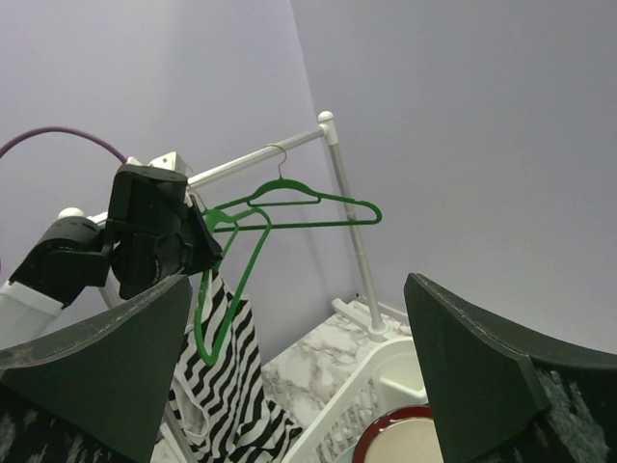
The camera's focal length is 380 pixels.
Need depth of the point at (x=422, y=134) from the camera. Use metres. 0.76 metres.
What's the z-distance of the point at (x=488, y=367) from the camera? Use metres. 0.08 metres.
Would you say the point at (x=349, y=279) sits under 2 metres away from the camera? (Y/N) Y.
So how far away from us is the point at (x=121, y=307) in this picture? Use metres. 0.11 metres.
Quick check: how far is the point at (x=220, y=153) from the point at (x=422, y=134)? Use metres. 0.44 metres.
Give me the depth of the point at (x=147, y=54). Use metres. 0.72 metres.
